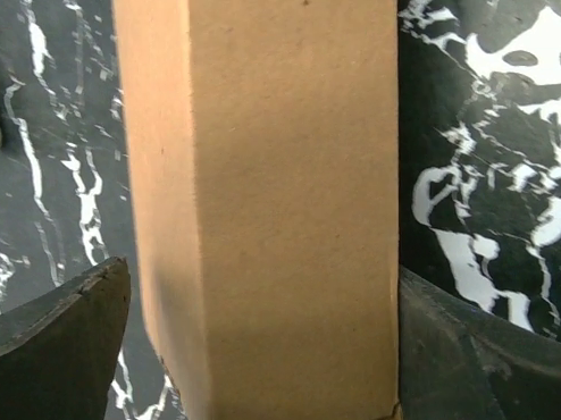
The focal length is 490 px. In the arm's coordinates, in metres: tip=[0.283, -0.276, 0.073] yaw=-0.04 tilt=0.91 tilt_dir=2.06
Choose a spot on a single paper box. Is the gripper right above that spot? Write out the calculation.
Single paper box: pixel (262, 107)
Spot straight below the gripper: (250, 271)
Error right in the image ≈ 0.023 m
Error up in the image ≈ 0.046 m
Image right, in the arm's axes = (cos(yaw), sin(yaw)) = (cos(-0.04), sin(-0.04)) = (0.999, -0.040)
Image up, in the arm's axes = (-sin(yaw), cos(yaw)) = (0.040, 0.999)
Move = error right * image right + error up * image up = 0.023 * (0.999, -0.040) + 0.046 * (0.040, 0.999) = (0.025, 0.045) m
Target = tip + move = (0.283, -0.276) + (0.025, 0.045) = (0.308, -0.231) m
Distance to move = sqrt(0.025^2 + 0.045^2) = 0.051 m
Lined up (within 0.02 m)? 0.051 >= 0.02, so no
